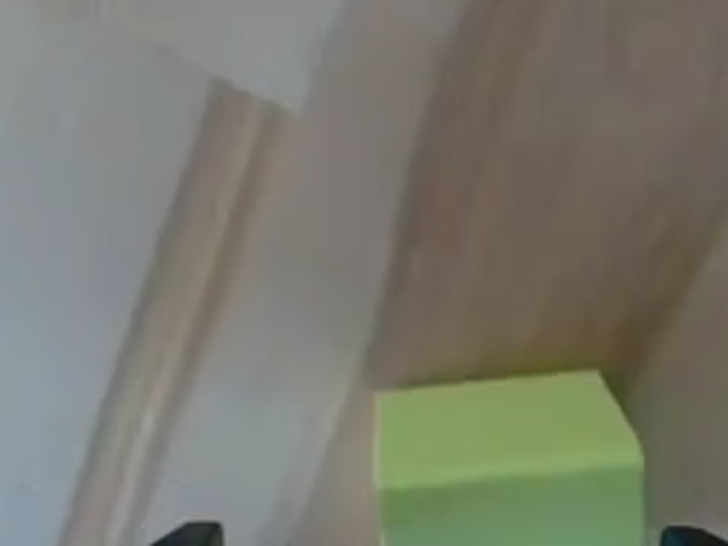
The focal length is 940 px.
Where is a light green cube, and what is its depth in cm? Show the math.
Pixel: (512, 457)
Opposite edges: (381, 540), (643, 519)
Span in pixels = sqrt((643 - 381)**2 + (540 - 519)**2) = 263 px
Physical span ~ 3.1 cm
Depth = focal length * physical span / span in pixels = 940 * 3.1 / 263 = 11.1 cm
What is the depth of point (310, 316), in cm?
12.7
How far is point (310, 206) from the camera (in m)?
0.122
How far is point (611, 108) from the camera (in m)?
0.117
